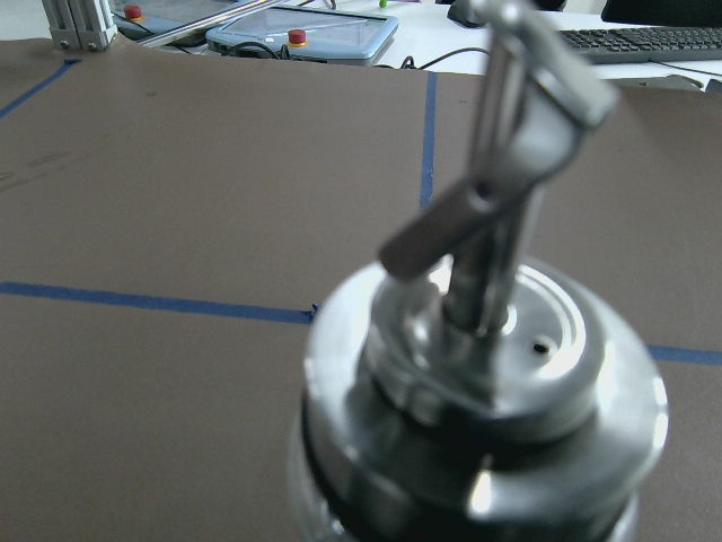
**Need the closer of point (480, 517) and point (681, 158) to the camera.
(a) point (681, 158)
(b) point (480, 517)**
b

**Can you estimate how far point (552, 439) is from point (480, 517)?
(a) 0.027 m
(b) 0.014 m
(c) 0.113 m
(d) 0.056 m**
a

**Which one is more distant from the lens: point (257, 185) or point (167, 333)?
(a) point (257, 185)
(b) point (167, 333)**
a

**Point (257, 185) to point (213, 218), how far?
(a) 0.181 m
(b) 0.051 m
(c) 0.096 m**
b

**At what distance from the camera does point (12, 245) appear?
(a) 0.344 m
(b) 0.720 m**
a

